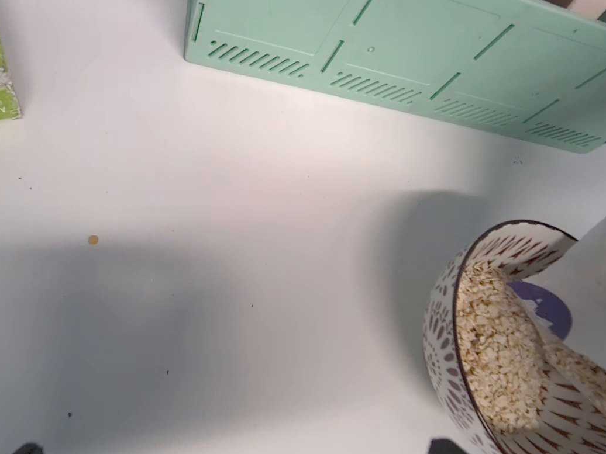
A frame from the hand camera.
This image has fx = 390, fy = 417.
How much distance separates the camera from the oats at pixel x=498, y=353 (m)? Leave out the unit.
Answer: 0.224
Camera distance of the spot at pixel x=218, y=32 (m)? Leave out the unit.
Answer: 0.205
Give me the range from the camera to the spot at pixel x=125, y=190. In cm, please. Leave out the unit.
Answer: 18.3
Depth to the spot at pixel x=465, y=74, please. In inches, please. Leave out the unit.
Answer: 10.0
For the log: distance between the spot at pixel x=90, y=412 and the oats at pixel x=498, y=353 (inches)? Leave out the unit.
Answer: 7.9
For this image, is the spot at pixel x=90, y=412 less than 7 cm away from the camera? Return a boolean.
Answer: False
